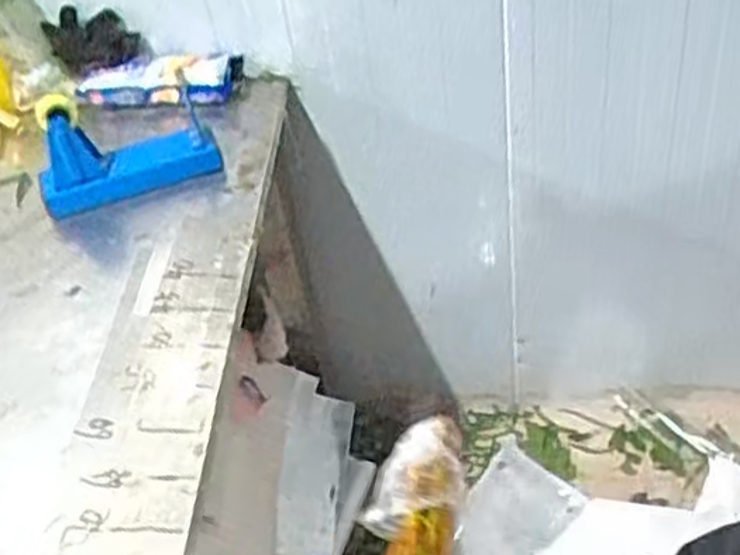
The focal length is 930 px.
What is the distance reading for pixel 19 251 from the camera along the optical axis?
105.6cm

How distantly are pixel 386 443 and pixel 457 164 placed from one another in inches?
25.70

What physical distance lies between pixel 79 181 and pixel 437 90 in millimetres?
443

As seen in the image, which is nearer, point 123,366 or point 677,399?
point 123,366

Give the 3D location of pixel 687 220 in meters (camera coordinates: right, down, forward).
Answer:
(0.521, -0.094, 1.487)

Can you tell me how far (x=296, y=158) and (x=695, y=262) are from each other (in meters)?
0.703

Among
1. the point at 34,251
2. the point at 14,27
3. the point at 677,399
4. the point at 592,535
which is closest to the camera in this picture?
the point at 34,251

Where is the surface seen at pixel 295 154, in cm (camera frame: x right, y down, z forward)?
(-10.5, -17.5, 131.9)

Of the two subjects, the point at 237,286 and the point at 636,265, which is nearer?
the point at 237,286

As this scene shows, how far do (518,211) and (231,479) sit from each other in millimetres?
578

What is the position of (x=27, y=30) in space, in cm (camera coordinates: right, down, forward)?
(-42.7, -31.0, 119.1)

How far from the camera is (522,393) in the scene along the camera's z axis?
1745 millimetres

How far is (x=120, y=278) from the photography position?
0.993 meters

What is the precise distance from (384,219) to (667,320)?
0.593m

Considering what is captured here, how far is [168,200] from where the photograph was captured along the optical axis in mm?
1051

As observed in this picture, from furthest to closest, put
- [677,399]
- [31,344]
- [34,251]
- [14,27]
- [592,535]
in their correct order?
[677,399] > [592,535] > [14,27] > [34,251] > [31,344]

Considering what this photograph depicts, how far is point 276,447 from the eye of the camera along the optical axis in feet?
4.571

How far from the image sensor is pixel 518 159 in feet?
4.252

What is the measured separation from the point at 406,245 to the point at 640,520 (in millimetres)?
614

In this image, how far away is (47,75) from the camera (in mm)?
1204

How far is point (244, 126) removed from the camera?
1187 millimetres

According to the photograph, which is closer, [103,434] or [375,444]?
[103,434]

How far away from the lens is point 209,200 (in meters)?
1.056
